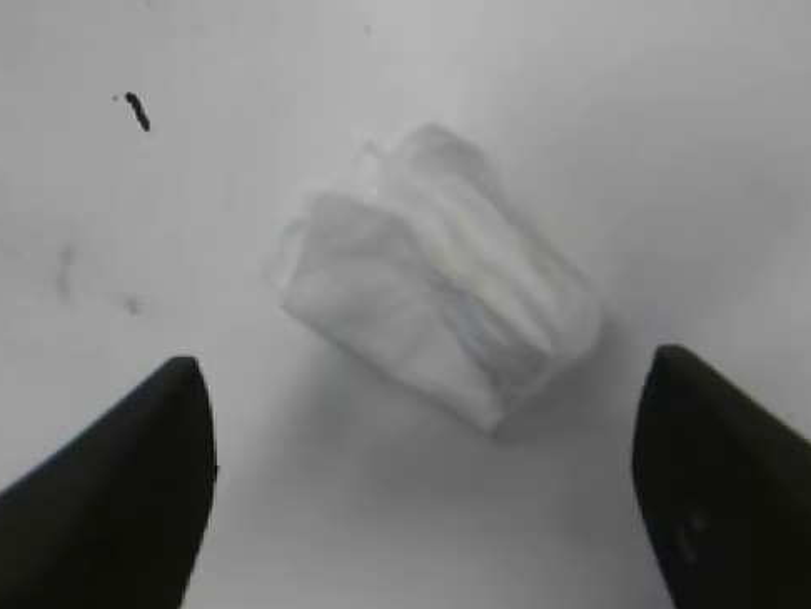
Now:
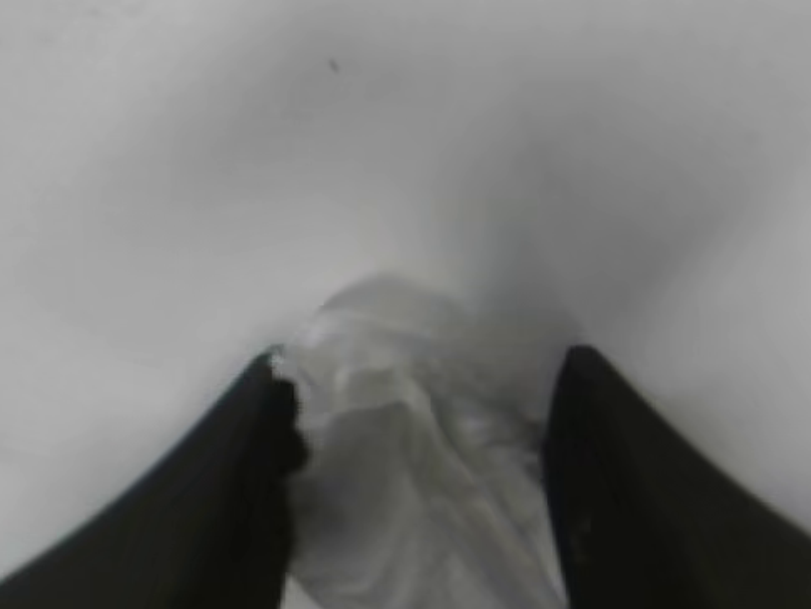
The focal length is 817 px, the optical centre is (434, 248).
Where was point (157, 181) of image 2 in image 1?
[264, 115]
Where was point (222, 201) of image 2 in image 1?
[303, 127]
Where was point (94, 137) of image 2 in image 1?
[227, 90]
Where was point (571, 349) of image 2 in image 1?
moved
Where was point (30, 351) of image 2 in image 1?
[178, 235]
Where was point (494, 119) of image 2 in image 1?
[468, 66]
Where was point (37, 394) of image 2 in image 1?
[180, 267]
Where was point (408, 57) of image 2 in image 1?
[415, 31]
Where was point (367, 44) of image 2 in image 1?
[391, 24]
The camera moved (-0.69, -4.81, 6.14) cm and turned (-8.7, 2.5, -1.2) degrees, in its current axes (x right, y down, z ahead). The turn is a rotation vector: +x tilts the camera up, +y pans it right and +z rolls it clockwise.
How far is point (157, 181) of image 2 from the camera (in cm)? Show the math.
Same point in image 1: (264, 115)
Lens distortion: small
Corrected for the turn = (264, 115) rotated by (8.7, -2.5, 1.2) degrees = (223, -23)
Disparity in y = -23 − 181 = -204 px
Pixels from centre = -23 − 248 = -271 px
Depth = (focal length × move down − pixels from centre × move ahead) / disparity = (817 × (-4.81) − (-271) × 6.14) / (-204) = (-3929.77 − (-1663.94)) / (-204) = -2265.83 / (-204) = 11.1 cm
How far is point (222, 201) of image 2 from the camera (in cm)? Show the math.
Same point in image 1: (303, 127)
Lens distortion: small
Corrected for the turn = (303, 127) rotated by (8.7, -2.5, 1.2) degrees = (265, -9)
Disparity in y = -9 − 201 = -210 px
Pixels from centre = -9 − 248 = -257 px
Depth = (focal length × move down − pixels from centre × move ahead) / disparity = (817 × (-4.81) − (-257) × 6.14) / (-210) = (-3929.77 − (-1577.98)) / (-210) = -2351.79 / (-210) = 11.2 cm
